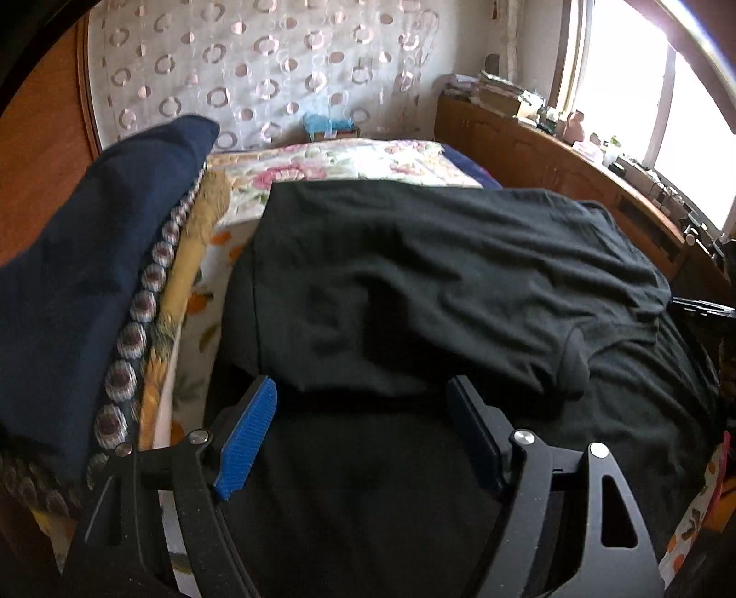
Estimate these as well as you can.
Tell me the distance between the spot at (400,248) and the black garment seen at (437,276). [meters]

0.033 m.

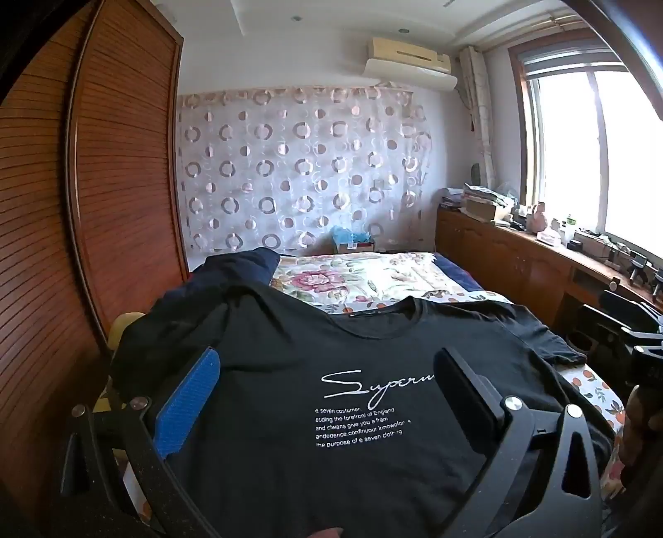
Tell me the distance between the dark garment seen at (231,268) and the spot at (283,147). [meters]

1.775 m.

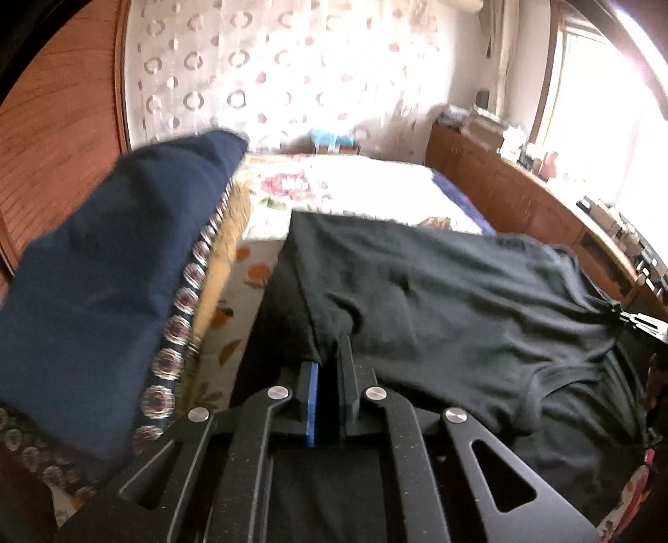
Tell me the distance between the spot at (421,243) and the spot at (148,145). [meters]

0.292 m.

